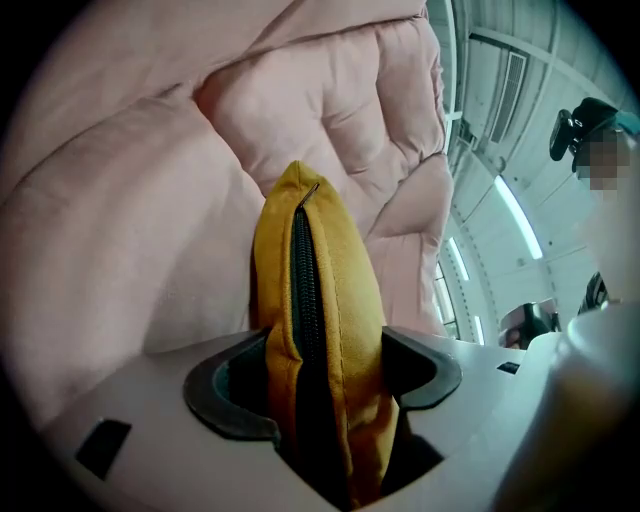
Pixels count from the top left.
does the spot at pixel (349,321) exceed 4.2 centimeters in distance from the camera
yes
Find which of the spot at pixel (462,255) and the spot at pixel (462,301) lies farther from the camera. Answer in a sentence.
Checking the spot at pixel (462,255) against the spot at pixel (462,301), the farther from the camera turns out to be the spot at pixel (462,301).
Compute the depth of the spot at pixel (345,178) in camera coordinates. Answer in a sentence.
The spot at pixel (345,178) is at a depth of 26.9 centimeters.
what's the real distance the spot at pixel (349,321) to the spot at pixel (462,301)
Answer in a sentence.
The direct distance between the spot at pixel (349,321) and the spot at pixel (462,301) works out to 660.0 centimeters.
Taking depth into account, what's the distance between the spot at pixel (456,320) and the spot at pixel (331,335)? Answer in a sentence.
The actual distance between the spot at pixel (456,320) and the spot at pixel (331,335) is close to 671.2 centimeters.
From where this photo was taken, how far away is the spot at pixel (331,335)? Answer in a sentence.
In this image, the depth of the spot at pixel (331,335) is roughly 8.0 centimeters.
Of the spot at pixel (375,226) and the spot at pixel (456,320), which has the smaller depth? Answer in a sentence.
Comparing how far the spot at pixel (375,226) and the spot at pixel (456,320) are from the camera, the nearer is the spot at pixel (375,226).
